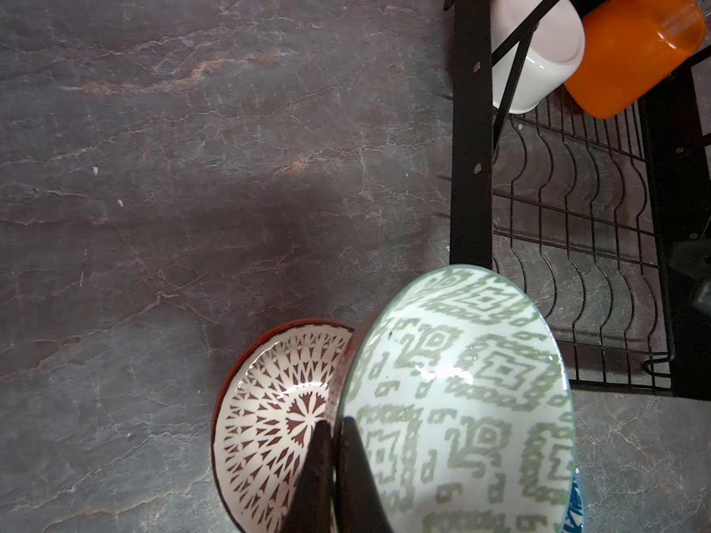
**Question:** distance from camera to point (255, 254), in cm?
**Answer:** Approximately 24.2 cm

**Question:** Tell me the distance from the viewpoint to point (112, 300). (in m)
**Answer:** Approximately 0.203 m

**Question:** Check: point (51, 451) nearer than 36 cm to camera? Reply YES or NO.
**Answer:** YES

